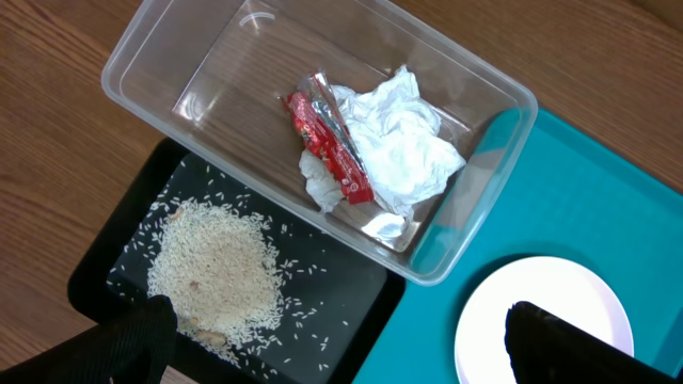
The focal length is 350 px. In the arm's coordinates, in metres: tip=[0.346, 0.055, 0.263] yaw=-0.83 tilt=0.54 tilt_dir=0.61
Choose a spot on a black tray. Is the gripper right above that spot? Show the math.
Black tray: pixel (359, 289)
Where the gripper would land: (322, 245)
Error right in the image ≈ 0.039 m
Error up in the image ≈ -0.046 m
Image right, in the arm's axes = (cos(yaw), sin(yaw)) = (cos(-0.83), sin(-0.83)) = (0.675, -0.738)
Image up, in the arm's axes = (-sin(yaw), cos(yaw)) = (0.738, 0.675)
Move = error right * image right + error up * image up = 0.039 * (0.675, -0.738) + (-0.046) * (0.738, 0.675) = (-0.008, -0.060) m
New position = tip + move = (0.346, 0.055) + (-0.008, -0.060) = (0.338, -0.005) m
Length of the move = sqrt((-0.008)^2 + (-0.060)^2) = 0.061 m
Lined up (within 0.02 m)? 0.061 >= 0.02, so no
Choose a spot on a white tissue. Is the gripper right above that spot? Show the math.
White tissue: pixel (411, 160)
Where the gripper would land: (322, 245)
Error right in the image ≈ 0.087 m
Error up in the image ≈ 0.086 m
Image right, in the arm's axes = (cos(yaw), sin(yaw)) = (cos(-0.83), sin(-0.83)) = (0.675, -0.738)
Image up, in the arm's axes = (-sin(yaw), cos(yaw)) = (0.738, 0.675)
Move = error right * image right + error up * image up = 0.087 * (0.675, -0.738) + 0.086 * (0.738, 0.675) = (0.122, -0.006) m
New position = tip + move = (0.346, 0.055) + (0.122, -0.006) = (0.468, 0.049) m
Length of the move = sqrt(0.122^2 + (-0.006)^2) = 0.122 m
Lined up (within 0.02 m)? 0.122 >= 0.02, so no
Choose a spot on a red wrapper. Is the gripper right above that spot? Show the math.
Red wrapper: pixel (310, 102)
Where the gripper would land: (322, 245)
Error right in the image ≈ -0.014 m
Error up in the image ≈ 0.135 m
Image right, in the arm's axes = (cos(yaw), sin(yaw)) = (cos(-0.83), sin(-0.83)) = (0.675, -0.738)
Image up, in the arm's axes = (-sin(yaw), cos(yaw)) = (0.738, 0.675)
Move = error right * image right + error up * image up = -0.014 * (0.675, -0.738) + 0.135 * (0.738, 0.675) = (0.090, 0.101) m
New position = tip + move = (0.346, 0.055) + (0.090, 0.101) = (0.436, 0.156) m
Length of the move = sqrt(0.090^2 + 0.101^2) = 0.135 m
Lined up (within 0.02 m)? 0.135 >= 0.02, so no
